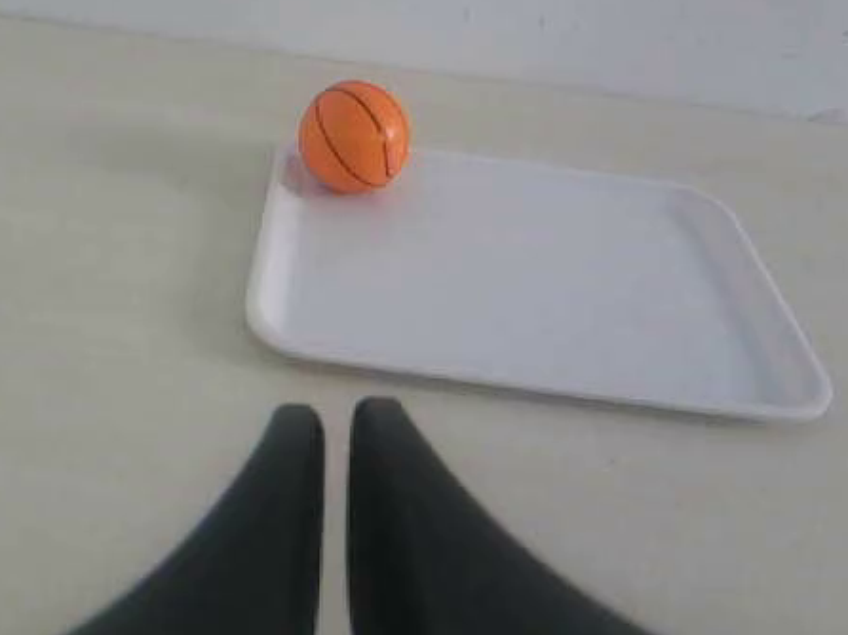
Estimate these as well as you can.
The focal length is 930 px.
Question: In this picture, how far from the camera is the white tray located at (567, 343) (m)? Reply in plain English.
Answer: Estimated at 0.429 m.

Question: What left-right shift would put the TCP in line with the white tray (m)? Reply in plain English.
Answer: 0.104 m right.

